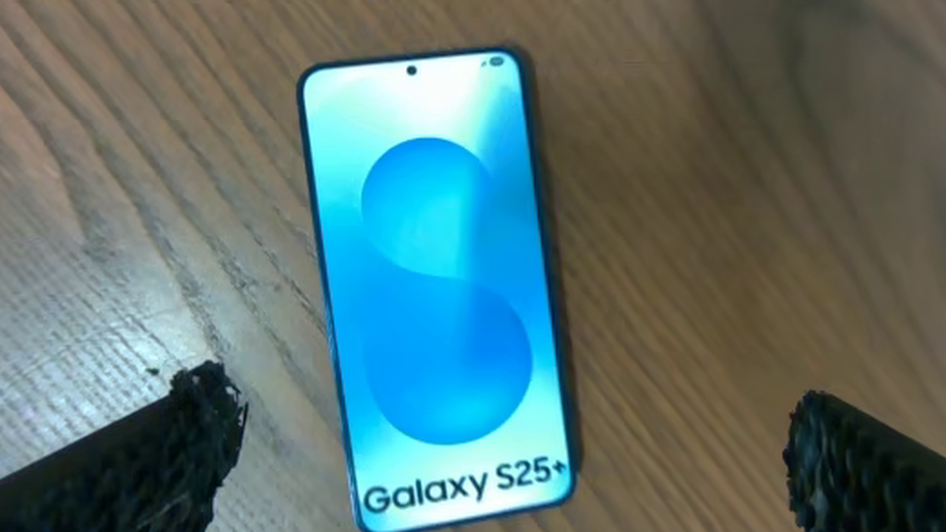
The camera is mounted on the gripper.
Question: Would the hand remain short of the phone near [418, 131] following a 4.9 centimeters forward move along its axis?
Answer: yes

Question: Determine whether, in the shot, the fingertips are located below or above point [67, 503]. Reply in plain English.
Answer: The fingertips appear above point [67, 503] in the shot.

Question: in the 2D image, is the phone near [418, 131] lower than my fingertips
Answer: No.

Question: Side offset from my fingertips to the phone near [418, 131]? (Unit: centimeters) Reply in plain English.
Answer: To be in line with the phone near [418, 131], the fingertips should slide 3.2 centimeters left.

